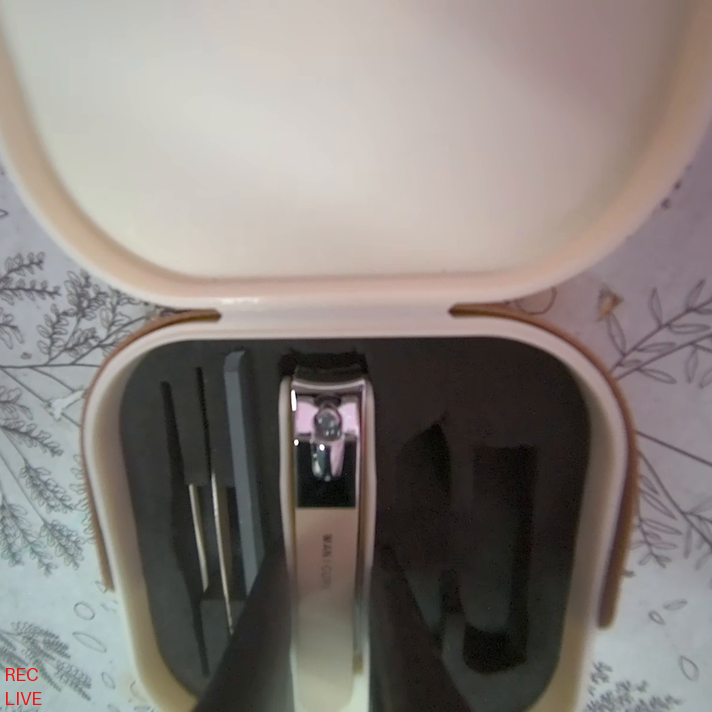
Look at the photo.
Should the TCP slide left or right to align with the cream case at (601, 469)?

Right.

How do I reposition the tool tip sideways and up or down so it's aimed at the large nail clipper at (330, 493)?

0 mm left, 23 mm up.

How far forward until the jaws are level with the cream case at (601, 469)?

8 mm.

